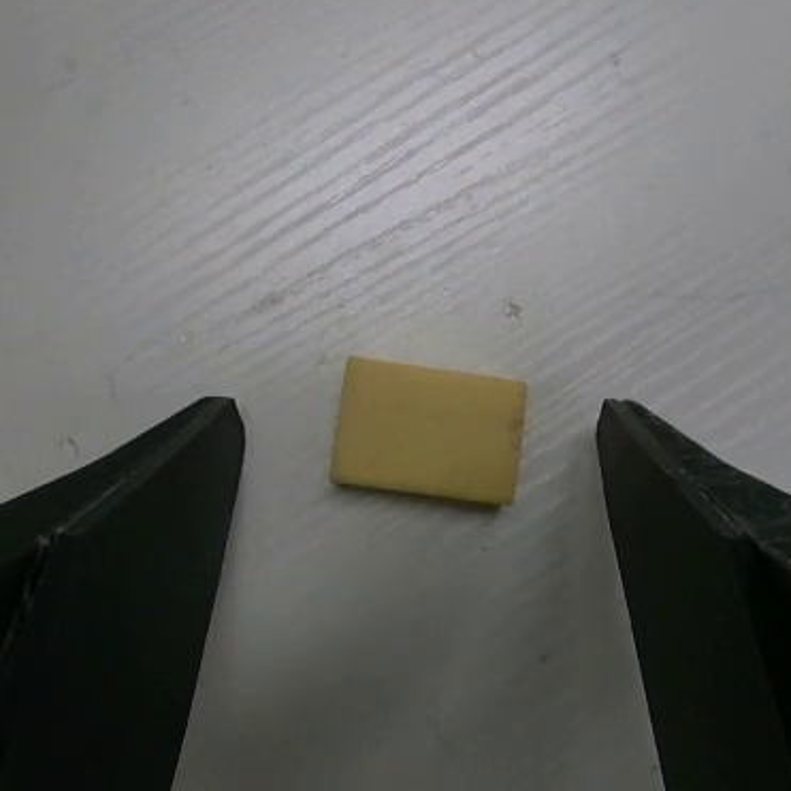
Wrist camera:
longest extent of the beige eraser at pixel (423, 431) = 0.03m
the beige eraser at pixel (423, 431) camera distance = 0.14m
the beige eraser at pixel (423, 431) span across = 0.02m
